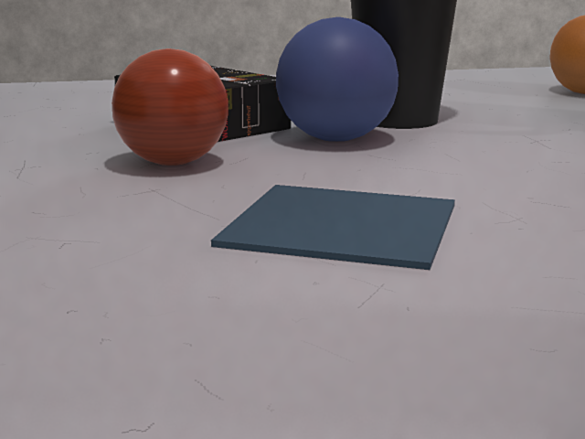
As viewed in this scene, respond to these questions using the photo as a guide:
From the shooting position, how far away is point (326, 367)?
0.23 m

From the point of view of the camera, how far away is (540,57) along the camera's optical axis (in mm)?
3221

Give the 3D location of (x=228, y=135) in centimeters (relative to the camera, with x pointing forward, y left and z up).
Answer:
(48.5, 3.6, 4.7)

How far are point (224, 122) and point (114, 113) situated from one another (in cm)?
5.2

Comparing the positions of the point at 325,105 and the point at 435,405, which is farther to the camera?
the point at 325,105

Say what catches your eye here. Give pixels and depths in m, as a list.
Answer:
- ball (336, 79): 0.445 m

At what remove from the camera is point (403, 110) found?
0.52 metres

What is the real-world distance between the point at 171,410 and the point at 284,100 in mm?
285

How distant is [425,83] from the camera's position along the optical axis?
1.679 feet

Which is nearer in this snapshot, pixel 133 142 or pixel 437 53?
pixel 133 142

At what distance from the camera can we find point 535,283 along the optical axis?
11.18 inches

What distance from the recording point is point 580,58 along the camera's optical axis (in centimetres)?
61.4

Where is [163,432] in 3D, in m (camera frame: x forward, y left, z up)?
(0.196, 0.029, -0.048)

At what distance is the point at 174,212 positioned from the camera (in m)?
0.35

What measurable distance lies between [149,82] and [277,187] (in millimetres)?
79

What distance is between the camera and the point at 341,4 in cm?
308.9

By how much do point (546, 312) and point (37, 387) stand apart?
14.8 cm

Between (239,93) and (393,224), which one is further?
(239,93)
